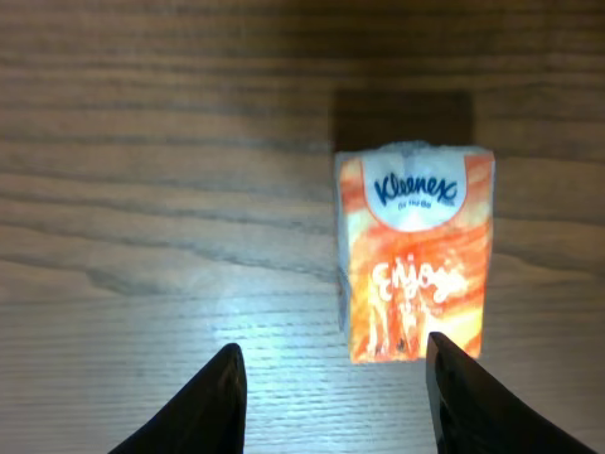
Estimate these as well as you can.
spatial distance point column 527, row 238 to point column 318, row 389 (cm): 11.2
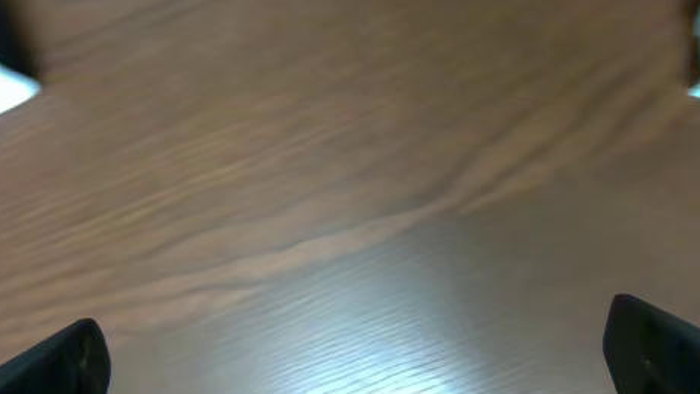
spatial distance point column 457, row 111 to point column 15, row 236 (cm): 32.6
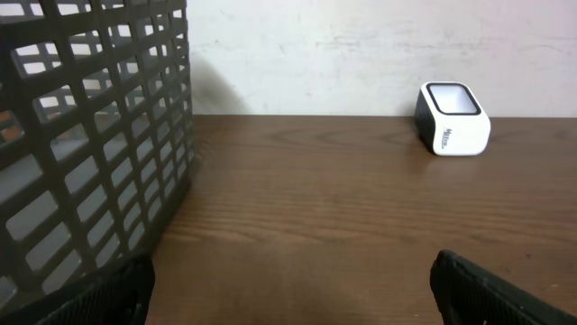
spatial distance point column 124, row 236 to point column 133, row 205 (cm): 2.6
